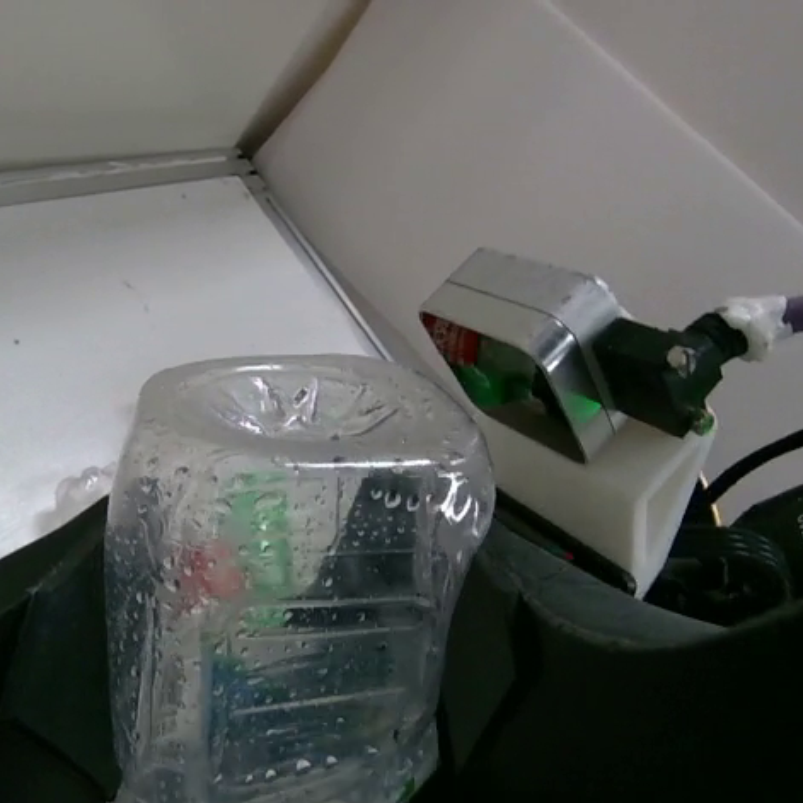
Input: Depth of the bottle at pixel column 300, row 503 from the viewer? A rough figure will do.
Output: Around 10 centimeters.
